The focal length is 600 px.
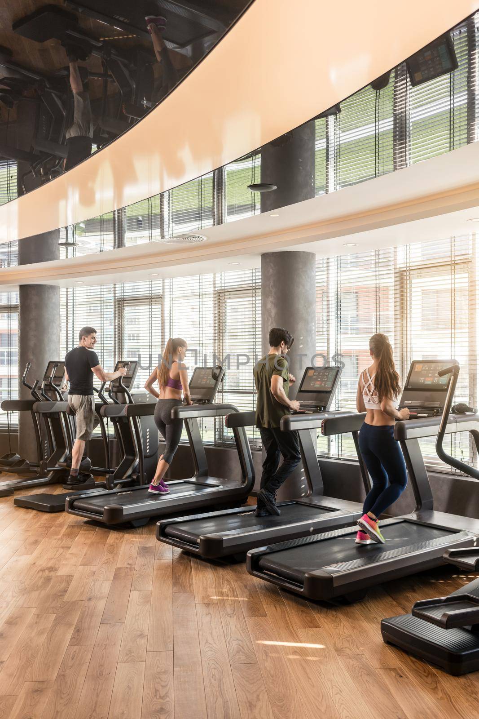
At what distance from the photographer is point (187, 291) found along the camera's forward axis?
311 inches

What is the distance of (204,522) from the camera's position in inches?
191

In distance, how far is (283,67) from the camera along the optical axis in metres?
2.15

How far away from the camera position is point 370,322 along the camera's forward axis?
6.10m

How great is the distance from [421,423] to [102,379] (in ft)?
12.7

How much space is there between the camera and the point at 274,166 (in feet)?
13.6

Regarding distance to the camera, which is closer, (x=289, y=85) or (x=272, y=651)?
(x=289, y=85)

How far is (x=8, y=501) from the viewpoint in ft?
21.8

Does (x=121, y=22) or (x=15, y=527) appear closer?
(x=121, y=22)

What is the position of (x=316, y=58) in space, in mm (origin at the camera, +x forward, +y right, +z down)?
(2139, 275, -1069)

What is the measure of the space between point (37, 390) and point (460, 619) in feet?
19.8

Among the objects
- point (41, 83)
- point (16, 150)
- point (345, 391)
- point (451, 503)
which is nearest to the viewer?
point (41, 83)

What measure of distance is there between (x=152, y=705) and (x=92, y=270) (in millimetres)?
5803

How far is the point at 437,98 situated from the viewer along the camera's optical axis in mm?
3182

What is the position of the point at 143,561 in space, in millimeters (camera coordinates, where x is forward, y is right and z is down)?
(4496, -715, 1509)

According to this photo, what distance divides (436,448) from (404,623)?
3.10 ft

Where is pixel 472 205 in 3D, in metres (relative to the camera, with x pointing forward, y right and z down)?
(4.40, 1.70, -1.12)

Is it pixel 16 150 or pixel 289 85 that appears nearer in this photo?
pixel 16 150

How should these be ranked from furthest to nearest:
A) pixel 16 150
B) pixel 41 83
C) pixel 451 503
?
1. pixel 451 503
2. pixel 16 150
3. pixel 41 83

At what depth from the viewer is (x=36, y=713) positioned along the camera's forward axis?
2.44 metres

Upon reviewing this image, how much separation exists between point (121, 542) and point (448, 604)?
2.85 metres

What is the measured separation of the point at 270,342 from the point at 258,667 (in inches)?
105

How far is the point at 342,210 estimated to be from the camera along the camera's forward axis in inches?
199
